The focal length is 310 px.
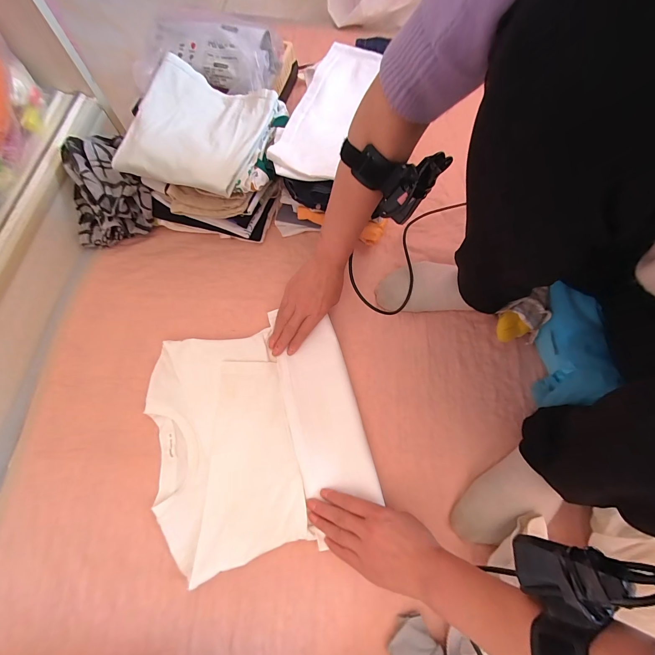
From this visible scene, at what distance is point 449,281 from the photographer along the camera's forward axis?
0.519m

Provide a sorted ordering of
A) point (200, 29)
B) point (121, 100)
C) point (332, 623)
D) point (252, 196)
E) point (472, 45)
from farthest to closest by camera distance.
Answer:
point (121, 100) → point (200, 29) → point (252, 196) → point (332, 623) → point (472, 45)

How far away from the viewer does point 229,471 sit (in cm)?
42.8

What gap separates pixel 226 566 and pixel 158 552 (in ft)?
0.312

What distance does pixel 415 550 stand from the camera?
33.7 cm

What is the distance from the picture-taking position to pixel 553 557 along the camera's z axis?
0.239 m

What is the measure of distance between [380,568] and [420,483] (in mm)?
121

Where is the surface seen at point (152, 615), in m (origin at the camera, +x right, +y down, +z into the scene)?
(-0.213, 0.350, 0.379)

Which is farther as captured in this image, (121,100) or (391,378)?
(121,100)

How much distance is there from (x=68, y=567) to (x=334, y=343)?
0.452 metres

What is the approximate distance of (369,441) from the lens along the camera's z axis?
1.481 ft

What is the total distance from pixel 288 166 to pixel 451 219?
321 millimetres

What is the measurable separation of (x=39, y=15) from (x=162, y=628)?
82.4cm

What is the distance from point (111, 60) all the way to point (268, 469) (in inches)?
39.48

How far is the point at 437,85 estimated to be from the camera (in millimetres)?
261

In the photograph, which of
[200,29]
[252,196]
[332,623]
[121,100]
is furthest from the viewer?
[121,100]

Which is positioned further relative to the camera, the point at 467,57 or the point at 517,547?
the point at 517,547

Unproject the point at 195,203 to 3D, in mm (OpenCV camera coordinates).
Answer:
(-204, -190, 478)

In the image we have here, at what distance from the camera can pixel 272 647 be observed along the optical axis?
1.238 ft

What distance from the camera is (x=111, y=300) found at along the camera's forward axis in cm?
51.0

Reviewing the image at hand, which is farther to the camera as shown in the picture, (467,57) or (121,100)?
(121,100)

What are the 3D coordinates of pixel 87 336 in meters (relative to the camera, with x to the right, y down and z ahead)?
(-0.377, 0.013, 0.488)

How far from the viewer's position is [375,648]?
0.372 meters
